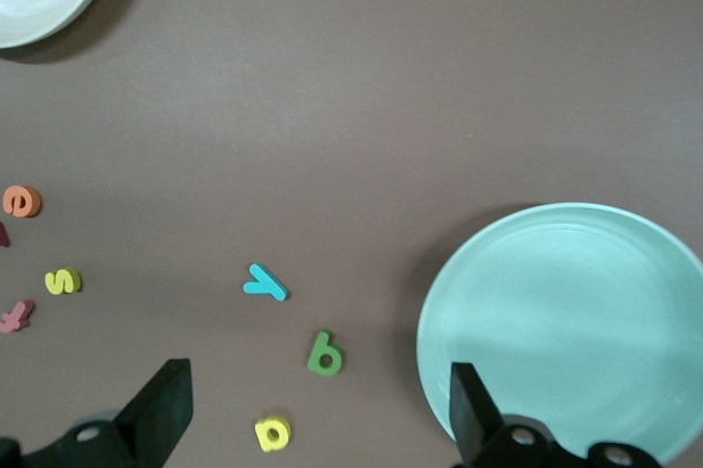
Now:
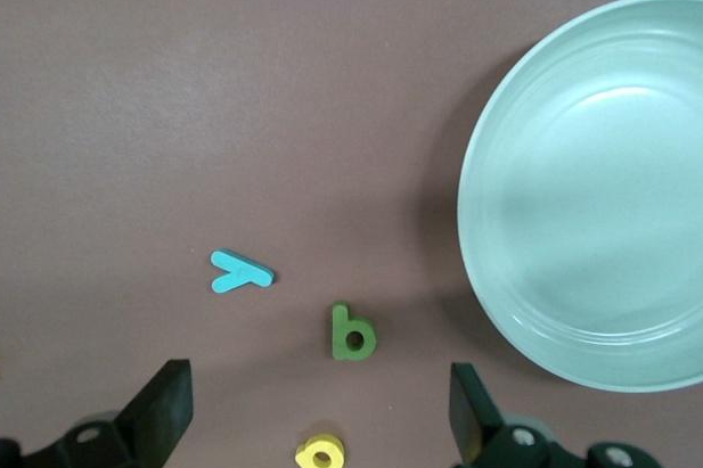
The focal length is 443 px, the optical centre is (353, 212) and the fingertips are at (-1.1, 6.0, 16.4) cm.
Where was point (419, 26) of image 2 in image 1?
[449, 164]
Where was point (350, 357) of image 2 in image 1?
[319, 371]
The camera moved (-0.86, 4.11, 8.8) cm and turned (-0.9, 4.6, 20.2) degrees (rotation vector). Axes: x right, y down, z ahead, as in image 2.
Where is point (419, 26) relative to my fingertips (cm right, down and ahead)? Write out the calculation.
In image 1: (449, 164)
Lens distortion: small
Without the rotation = (449, 164) rotated by (0.9, -4.6, -20.2) degrees = (390, 134)
Disparity in y = 134 - 26 = 108 px
Pixels from centre = 134 - 212 = -78 px
Depth = (focal length × move down - pixels from centre × move ahead) / disparity = (443 × 4.11 - (-78) × 8.8) / 108 = (1820.73 - (-686.4)) / 108 = 2507.13 / 108 = 23.2 cm
Right of the camera = (x - centre x) × depth / focal length = (419 - 353) × 23.2 / 443 = 3.5 cm
Down from the camera = (y - centre y) × depth / focal length = (26 - 212) × 23.2 / 443 = -9.7 cm
From the fingertips = (right, down, depth) - fingertips = (3.5, -9.7, 23.2) - (-1.1, 6.0, 16.4) = (4.6, -15.7, 6.8) cm
If I closed now, would that point be between the fingertips? no
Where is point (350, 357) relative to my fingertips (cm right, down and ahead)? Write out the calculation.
In image 1: (319, 371)
Lens distortion: small, but the parallax is too slight for a reliable depth
Estimated depth ≈ 24.7 cm
Right of the camera = (x - centre x) × depth / focal length = (350 - 353) × 24.7 / 443 = -0.2 cm
Down from the camera = (y - centre y) × depth / focal length = (357 - 212) × 24.7 / 443 = 8.1 cm
From the fingertips = (right, down, depth) - fingertips = (-0.2, 8.1, 24.7) - (-1.1, 6.0, 16.4) = (0.9, 2.1, 8.3) cm
If I closed now, would that point be between the fingertips? no
